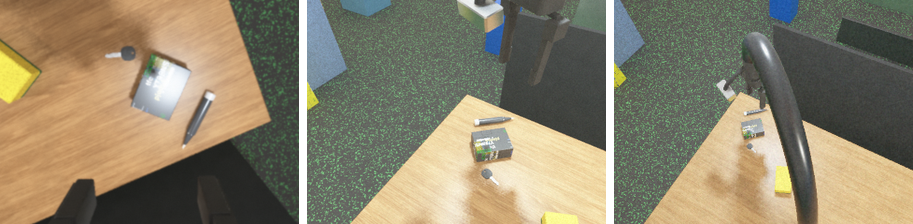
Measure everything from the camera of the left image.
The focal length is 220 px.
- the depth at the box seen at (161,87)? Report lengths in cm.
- about 34.1 cm
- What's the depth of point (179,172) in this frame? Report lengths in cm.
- about 101.0 cm
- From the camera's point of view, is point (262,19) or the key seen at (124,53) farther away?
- point (262,19)
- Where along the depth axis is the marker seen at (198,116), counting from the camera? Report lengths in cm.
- about 38.0 cm
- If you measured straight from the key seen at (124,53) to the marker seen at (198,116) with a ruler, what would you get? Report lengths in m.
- about 0.166 m
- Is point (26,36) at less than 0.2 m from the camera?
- no
